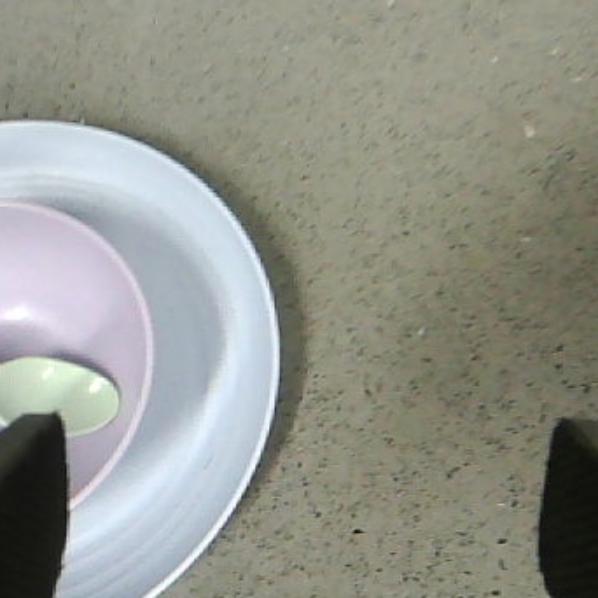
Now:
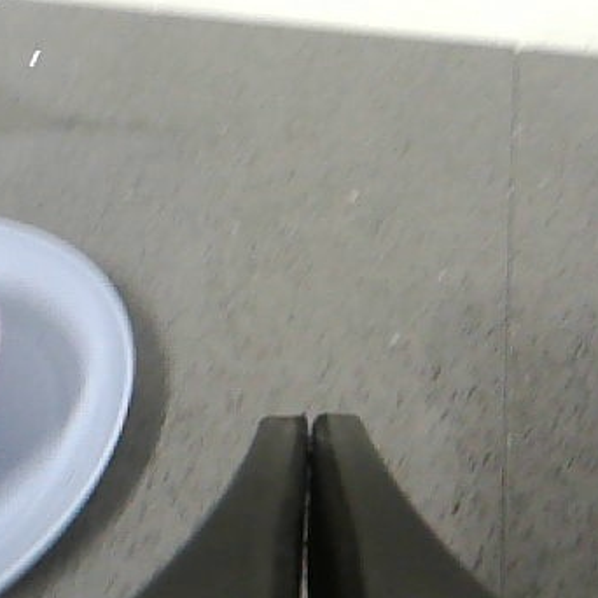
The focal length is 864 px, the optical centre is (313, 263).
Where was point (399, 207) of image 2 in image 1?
[580, 155]
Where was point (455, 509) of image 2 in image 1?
hidden
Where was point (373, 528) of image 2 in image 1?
on the gripper
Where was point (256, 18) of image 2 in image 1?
out of view
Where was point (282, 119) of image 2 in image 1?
out of view
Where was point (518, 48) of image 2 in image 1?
out of view
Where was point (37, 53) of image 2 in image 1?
out of view
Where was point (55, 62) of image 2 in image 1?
out of view
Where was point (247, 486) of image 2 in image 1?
on the gripper
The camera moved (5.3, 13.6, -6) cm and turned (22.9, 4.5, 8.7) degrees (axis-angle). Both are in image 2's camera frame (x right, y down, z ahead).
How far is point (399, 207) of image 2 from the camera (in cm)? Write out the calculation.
Match in image 1: (580, 155)
Lens distortion: small
Without the rotation = (580, 155) rotated by (-22.9, -4.5, -8.7) degrees = (519, 469)
Disparity in y = 469 - 207 = 262 px
Pixels from centre = 469 - 263 = 206 px
Depth = (focal length * move down - pixels from centre * move ahead) / disparity = (864 * 13.6 - 206 * (-6)) / 262 = (11750.4 - (-1236)) / 262 = 12986.4 / 262 = 49.6 cm
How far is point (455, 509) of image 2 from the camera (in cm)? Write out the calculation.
Match in image 1: hidden, so can't triangulate
Estimated depth ~ 35.0 cm
